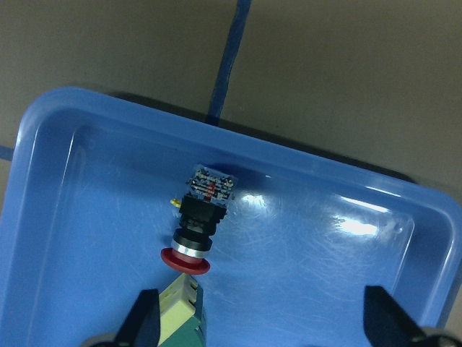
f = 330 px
What lateral and vertical jog brings the TCP onto the line toward the button near [199, 228] in mm? A rough figure will do.
Answer:
left by 37 mm, up by 10 mm
How far is it, along the gripper's heading, from the fingertips to the button near [199, 228] in mm? A rough figure will do.
Answer:
roughly 79 mm
